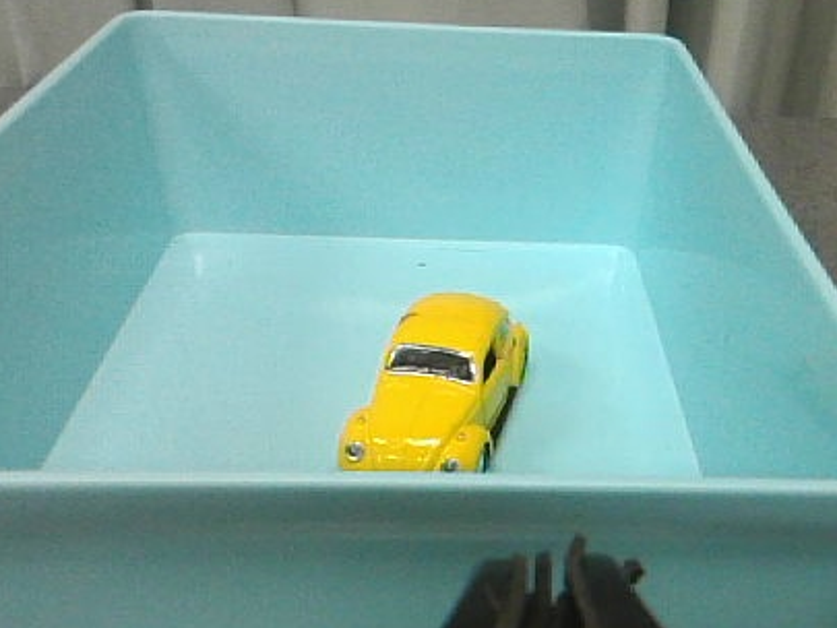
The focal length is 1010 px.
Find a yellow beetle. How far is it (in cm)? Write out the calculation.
Pixel: (455, 356)
Opposite edges: (381, 371), (503, 419)
Size in pixels = sqrt((503 - 381)^2 + (419 - 371)^2) = 131 px
Physical size: about 4.6 cm
Depth = focal length * physical size / size in pixels = 1010 * 4.6 / 131 = 35.5 cm
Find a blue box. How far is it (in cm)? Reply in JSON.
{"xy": [143, 294], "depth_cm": 42.9}
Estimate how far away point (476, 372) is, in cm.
33.4
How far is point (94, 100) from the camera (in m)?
0.383
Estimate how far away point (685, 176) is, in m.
0.399
